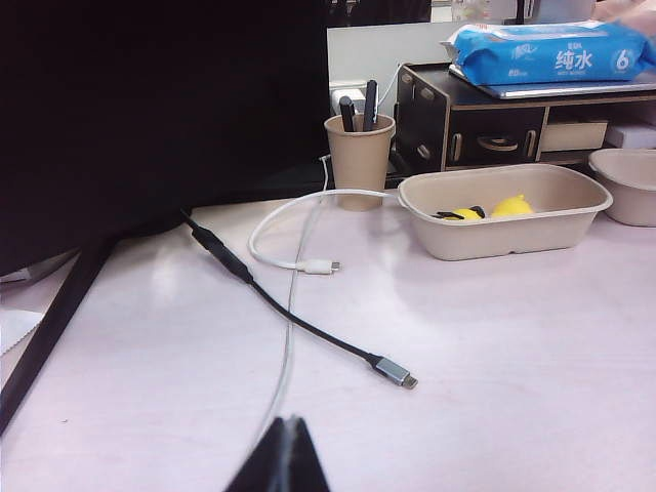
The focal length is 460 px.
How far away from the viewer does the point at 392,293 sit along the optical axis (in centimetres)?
38.7

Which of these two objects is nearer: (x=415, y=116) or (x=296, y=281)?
(x=296, y=281)

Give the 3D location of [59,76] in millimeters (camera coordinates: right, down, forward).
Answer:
(-198, -122, 334)

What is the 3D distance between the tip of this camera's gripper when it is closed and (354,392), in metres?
0.212

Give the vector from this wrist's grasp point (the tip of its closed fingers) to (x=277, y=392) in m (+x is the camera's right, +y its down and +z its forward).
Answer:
(-0.029, 0.056, 0.206)

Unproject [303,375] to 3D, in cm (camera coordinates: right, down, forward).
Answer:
(-2.2, 8.6, 31.2)

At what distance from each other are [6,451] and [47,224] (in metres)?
0.174

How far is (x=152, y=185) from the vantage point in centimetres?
41.6

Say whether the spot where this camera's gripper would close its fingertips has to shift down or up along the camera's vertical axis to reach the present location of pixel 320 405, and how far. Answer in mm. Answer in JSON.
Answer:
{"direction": "down", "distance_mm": 61}

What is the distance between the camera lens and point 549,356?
31.8 cm

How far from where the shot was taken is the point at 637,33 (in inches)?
19.38

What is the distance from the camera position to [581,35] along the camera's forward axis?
1.604ft

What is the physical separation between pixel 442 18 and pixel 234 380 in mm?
588

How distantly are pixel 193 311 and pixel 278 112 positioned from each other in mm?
219

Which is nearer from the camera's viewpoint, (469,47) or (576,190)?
(576,190)

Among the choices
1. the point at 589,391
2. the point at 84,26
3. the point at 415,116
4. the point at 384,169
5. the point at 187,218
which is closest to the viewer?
the point at 589,391

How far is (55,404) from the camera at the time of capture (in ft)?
0.984

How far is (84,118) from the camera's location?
1.169ft

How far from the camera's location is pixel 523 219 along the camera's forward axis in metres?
0.395

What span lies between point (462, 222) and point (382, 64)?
14.71 inches

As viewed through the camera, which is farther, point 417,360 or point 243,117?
point 243,117

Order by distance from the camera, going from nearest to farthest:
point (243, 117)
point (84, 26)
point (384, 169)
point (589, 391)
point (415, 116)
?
point (589, 391) < point (84, 26) < point (243, 117) < point (384, 169) < point (415, 116)

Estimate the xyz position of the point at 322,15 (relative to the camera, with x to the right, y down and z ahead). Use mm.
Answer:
(-14, -228, 459)

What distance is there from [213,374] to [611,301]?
30.5 centimetres

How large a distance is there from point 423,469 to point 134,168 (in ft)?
1.063

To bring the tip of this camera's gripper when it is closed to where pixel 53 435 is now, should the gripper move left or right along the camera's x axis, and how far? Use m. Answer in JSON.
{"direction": "left", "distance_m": 0.160}

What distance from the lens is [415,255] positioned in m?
0.436
